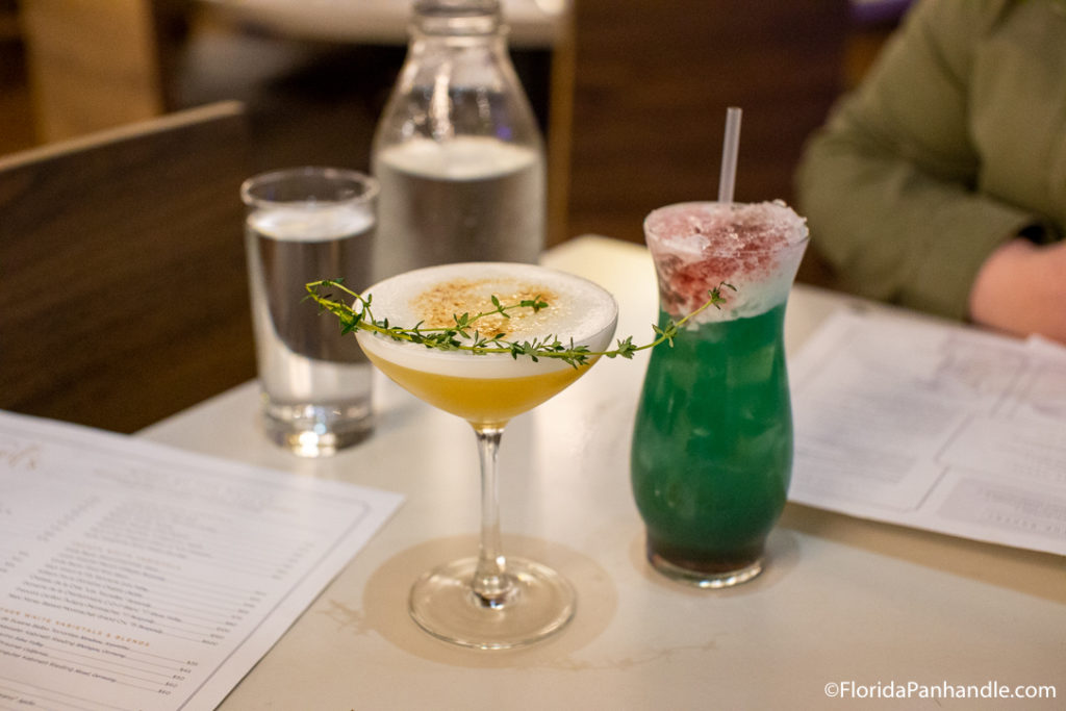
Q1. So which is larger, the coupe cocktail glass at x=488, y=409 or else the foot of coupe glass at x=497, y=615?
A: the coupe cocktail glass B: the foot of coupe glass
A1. A: the coupe cocktail glass

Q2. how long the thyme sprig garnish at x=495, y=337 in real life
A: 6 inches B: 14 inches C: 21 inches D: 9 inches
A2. A: 6 inches

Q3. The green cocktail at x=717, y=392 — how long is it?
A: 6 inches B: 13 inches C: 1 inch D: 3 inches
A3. A: 6 inches

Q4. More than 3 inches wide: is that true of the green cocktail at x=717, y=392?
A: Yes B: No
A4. B: No

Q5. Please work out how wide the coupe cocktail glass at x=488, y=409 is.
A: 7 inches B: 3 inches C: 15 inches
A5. B: 3 inches

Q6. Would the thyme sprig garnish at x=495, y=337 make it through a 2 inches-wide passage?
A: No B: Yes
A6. B: Yes

